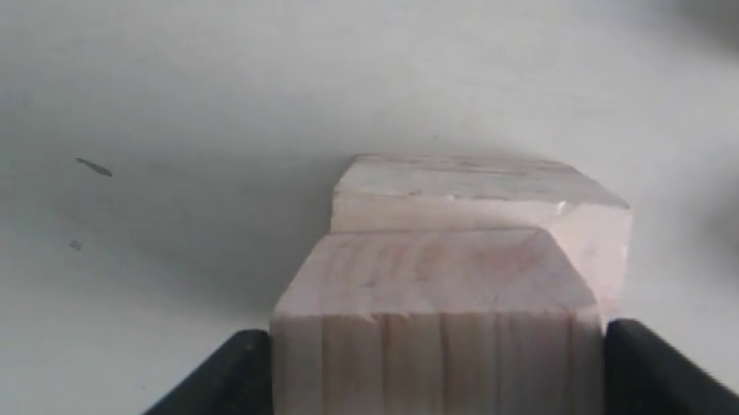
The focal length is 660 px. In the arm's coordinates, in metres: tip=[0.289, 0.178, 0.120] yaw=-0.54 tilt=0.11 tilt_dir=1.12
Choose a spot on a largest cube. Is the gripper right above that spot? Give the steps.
Largest cube: pixel (475, 196)
Where the gripper would land: (434, 377)
Error right in the image ~ 0.012 m
Error up in the image ~ 0.019 m
Image right, in the arm's axes = (cos(yaw), sin(yaw)) = (cos(-0.54), sin(-0.54)) = (0.858, -0.514)
Image up, in the arm's axes = (-sin(yaw), cos(yaw)) = (0.514, 0.858)
Move = error right * image right + error up * image up = 0.012 * (0.858, -0.514) + 0.019 * (0.514, 0.858) = (0.020, 0.010) m
Target = tip + move = (0.289, 0.178) + (0.020, 0.010) = (0.309, 0.188) m
Distance to move = sqrt(0.020**2 + 0.010**2) = 0.022 m
Lined up (within 0.02 m)? 0.022 >= 0.02, so no
